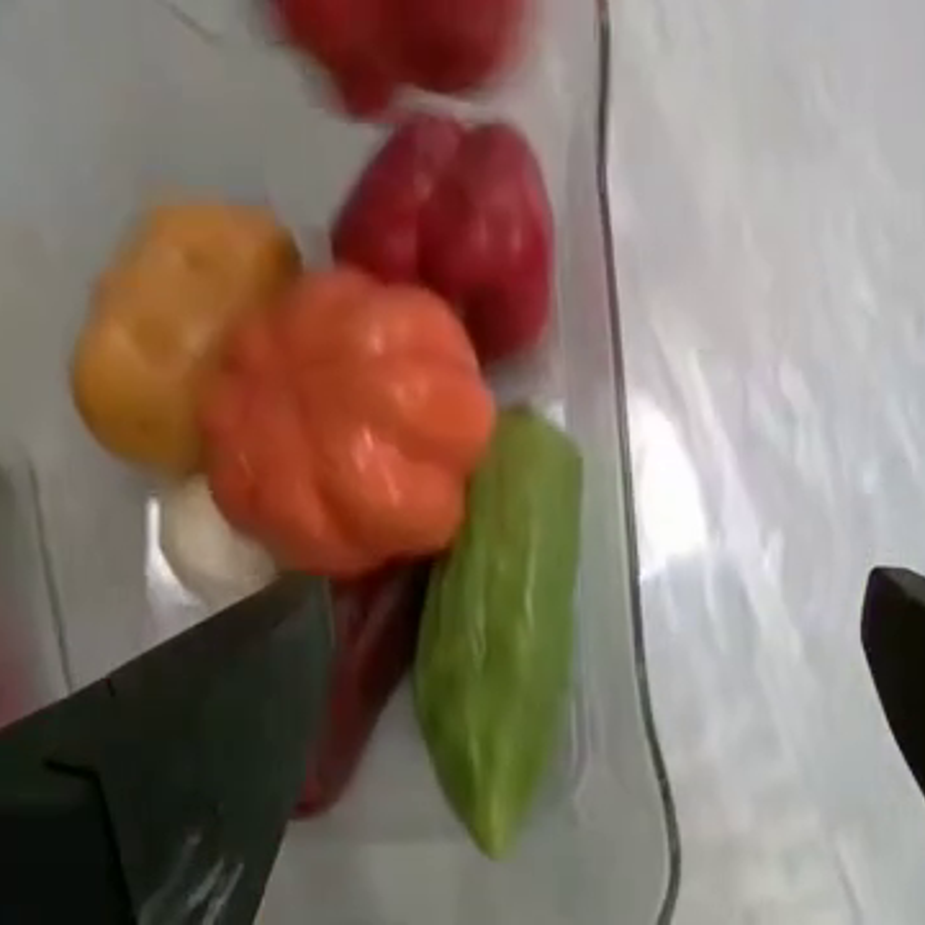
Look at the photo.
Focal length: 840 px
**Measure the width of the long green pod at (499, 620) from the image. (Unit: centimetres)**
4.6 cm

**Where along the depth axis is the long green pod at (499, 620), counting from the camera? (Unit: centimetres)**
24.1 cm

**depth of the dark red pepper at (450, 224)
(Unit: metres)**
0.249 m

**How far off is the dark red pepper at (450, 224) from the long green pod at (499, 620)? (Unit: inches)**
4.6 in

